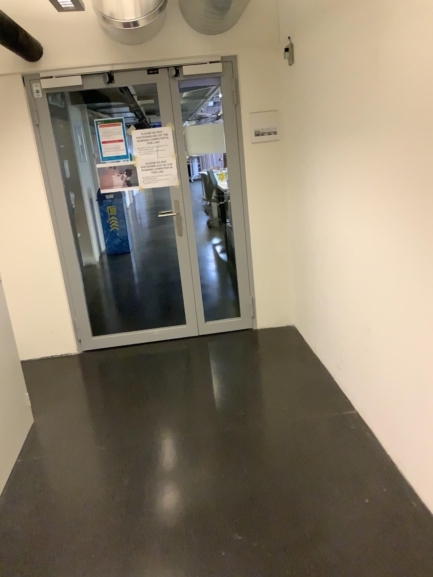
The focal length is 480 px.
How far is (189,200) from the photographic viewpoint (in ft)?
12.1

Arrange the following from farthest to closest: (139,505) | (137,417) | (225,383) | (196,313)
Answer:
(196,313) > (225,383) > (137,417) > (139,505)

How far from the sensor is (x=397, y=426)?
2.17 m

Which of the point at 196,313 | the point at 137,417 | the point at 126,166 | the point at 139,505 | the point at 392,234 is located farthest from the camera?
the point at 196,313

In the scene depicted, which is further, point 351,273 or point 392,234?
point 351,273

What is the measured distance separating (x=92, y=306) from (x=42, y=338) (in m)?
0.46

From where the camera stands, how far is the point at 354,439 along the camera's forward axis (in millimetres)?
2496

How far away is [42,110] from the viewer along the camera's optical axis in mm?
3387

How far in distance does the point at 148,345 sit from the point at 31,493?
1739 millimetres

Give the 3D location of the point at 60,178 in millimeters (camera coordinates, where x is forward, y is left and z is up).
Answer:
(3580, 1152, 776)

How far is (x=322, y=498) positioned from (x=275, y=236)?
2.16m

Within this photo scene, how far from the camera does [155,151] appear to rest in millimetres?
3578

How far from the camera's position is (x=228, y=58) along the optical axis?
3.44 meters

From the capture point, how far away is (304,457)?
7.86 ft

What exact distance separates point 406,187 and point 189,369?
6.89ft

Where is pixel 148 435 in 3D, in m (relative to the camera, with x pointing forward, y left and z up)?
(2.70, 0.38, -0.86)

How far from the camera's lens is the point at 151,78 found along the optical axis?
3.41m

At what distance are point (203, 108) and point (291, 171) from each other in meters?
0.82

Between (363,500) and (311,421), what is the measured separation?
64 centimetres

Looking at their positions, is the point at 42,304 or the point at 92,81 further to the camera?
the point at 42,304

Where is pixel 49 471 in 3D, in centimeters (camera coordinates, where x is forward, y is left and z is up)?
(246, 85, -97)

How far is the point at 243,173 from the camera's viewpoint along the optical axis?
3668mm

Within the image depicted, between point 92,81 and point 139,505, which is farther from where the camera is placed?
point 92,81
